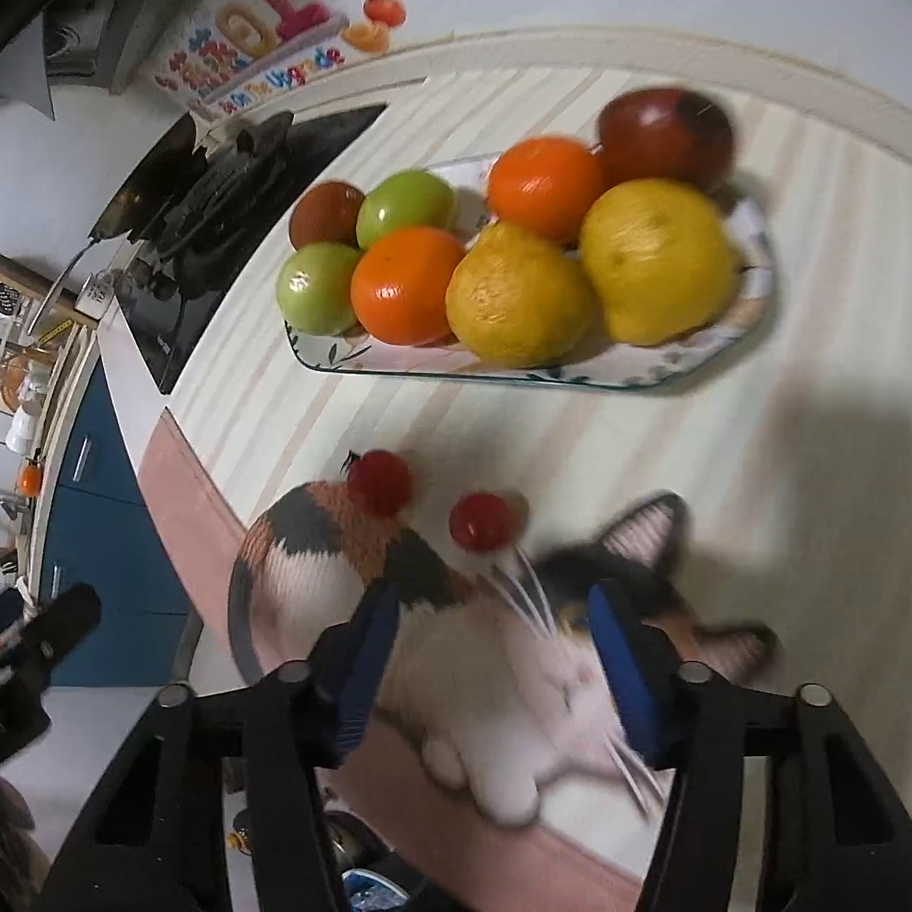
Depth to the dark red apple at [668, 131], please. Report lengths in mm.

119mm

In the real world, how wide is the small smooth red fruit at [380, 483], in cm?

3.1cm

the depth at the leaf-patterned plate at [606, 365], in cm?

17.1cm

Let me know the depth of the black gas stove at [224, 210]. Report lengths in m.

0.348m

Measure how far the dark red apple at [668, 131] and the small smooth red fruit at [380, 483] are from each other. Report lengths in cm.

19.8cm

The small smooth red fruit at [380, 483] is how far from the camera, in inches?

7.6in

